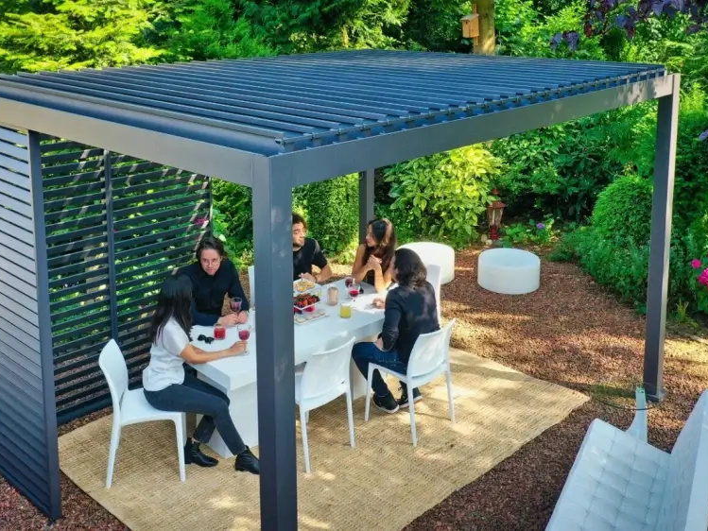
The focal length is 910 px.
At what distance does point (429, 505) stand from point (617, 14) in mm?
3728

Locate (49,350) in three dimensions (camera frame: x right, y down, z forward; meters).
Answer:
(-1.79, 0.50, 5.36)

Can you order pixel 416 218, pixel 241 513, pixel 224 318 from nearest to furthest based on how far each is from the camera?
1. pixel 241 513
2. pixel 224 318
3. pixel 416 218

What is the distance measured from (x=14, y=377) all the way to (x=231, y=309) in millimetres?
1667

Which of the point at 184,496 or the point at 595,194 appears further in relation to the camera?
the point at 595,194

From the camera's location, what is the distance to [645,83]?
20.6 feet

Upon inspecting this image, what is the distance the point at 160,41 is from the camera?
13890 mm

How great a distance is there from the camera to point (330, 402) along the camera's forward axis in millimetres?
6929

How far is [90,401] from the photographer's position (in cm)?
691

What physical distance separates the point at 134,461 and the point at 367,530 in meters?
1.76

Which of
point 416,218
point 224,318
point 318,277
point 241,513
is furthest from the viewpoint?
point 416,218

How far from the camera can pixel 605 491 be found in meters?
4.63

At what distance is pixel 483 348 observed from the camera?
8.09 m

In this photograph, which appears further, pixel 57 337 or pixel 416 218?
pixel 416 218

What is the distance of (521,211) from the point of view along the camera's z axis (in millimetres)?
12864

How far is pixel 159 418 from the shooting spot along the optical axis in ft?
19.0

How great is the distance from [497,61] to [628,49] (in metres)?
6.85

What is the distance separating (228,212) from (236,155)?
781 cm

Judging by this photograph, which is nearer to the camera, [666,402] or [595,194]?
[666,402]

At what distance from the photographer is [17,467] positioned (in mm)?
5842

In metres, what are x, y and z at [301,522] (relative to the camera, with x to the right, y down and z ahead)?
(-0.32, 1.55, 5.45)

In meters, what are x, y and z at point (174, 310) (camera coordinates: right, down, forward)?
(-1.10, 0.28, 5.59)

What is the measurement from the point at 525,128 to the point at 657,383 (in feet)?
9.48
